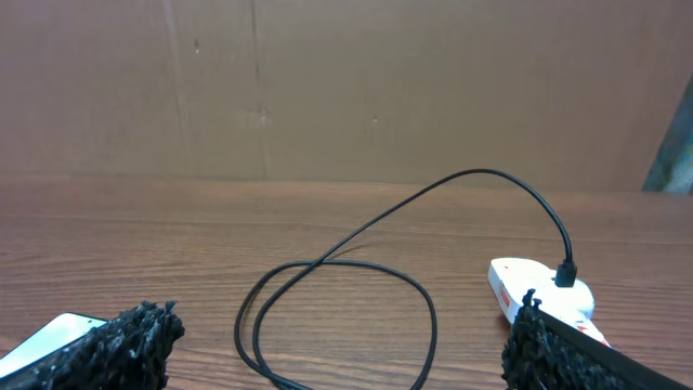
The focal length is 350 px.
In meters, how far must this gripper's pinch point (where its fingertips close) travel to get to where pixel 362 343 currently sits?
0.242

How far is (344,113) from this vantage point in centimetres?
59.9

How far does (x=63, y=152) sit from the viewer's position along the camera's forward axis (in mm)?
660

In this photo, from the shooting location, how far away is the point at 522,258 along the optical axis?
1.417 ft

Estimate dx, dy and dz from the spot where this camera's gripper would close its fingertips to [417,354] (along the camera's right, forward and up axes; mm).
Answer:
(65, 210, -106)

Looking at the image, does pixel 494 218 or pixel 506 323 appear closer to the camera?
pixel 506 323

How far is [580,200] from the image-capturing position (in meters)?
0.575

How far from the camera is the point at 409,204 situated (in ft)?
1.846

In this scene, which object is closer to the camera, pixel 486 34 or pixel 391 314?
pixel 391 314

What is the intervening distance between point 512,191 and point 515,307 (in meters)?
0.361

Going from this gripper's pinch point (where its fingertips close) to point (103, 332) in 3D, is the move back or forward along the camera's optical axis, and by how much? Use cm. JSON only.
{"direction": "back", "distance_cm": 2.1}

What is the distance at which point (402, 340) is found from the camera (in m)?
0.318

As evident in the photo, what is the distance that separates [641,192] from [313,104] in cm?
58.9

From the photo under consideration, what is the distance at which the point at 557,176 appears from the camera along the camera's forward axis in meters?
0.622

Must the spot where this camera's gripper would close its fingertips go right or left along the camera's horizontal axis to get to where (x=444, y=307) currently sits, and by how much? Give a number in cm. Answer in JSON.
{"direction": "right", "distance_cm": 10.3}

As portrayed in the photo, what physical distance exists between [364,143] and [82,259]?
0.438 meters

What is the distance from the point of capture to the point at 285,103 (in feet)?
1.963

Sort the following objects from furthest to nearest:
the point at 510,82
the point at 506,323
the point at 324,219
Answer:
the point at 510,82 > the point at 324,219 > the point at 506,323

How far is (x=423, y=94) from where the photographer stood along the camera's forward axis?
577mm

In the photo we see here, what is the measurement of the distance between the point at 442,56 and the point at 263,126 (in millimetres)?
318

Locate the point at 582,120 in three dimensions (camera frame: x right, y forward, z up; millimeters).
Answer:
(397, 578, 120)

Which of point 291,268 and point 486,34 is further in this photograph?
point 486,34

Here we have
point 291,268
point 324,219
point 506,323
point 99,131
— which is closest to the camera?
point 506,323

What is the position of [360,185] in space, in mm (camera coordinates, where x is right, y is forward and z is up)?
(30, 624, 13)

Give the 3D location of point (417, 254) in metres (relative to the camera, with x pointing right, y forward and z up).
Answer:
(0.093, 0.439, -0.076)

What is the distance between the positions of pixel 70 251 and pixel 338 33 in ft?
1.574
